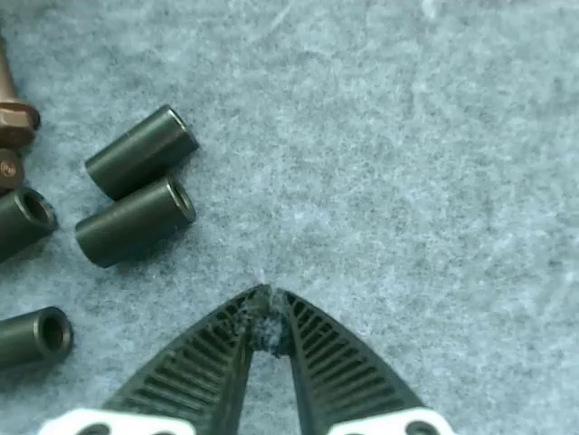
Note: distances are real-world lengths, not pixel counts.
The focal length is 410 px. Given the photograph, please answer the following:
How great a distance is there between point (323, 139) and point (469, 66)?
0.188 ft

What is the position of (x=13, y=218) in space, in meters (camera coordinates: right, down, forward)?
(-0.092, 0.000, 0.131)

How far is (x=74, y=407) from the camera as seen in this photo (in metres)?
0.137

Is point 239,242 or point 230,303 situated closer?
point 230,303

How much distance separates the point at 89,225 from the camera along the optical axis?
0.130 metres

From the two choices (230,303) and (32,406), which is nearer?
(230,303)

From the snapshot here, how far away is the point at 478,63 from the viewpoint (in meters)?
0.145

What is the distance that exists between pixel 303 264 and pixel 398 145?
2.08 inches

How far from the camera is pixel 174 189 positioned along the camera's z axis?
0.430 feet

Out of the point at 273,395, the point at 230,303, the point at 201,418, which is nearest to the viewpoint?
the point at 201,418

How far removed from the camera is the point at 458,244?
13.6 centimetres

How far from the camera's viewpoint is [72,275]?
0.143 m

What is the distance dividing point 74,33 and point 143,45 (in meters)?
0.028

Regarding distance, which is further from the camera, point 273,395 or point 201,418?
point 273,395

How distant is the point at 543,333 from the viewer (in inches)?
5.14

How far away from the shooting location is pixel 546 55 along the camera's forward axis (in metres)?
0.143

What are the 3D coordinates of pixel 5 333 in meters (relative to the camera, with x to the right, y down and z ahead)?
(-0.092, 0.036, 0.127)

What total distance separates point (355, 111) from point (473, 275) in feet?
0.224

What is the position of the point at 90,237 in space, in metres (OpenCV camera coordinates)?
(-0.066, 0.006, 0.129)

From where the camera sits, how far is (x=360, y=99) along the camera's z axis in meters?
0.145

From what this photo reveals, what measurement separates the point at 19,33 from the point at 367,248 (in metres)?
0.158

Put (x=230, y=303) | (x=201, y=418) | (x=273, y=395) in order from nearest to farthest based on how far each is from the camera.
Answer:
(x=201, y=418) → (x=230, y=303) → (x=273, y=395)
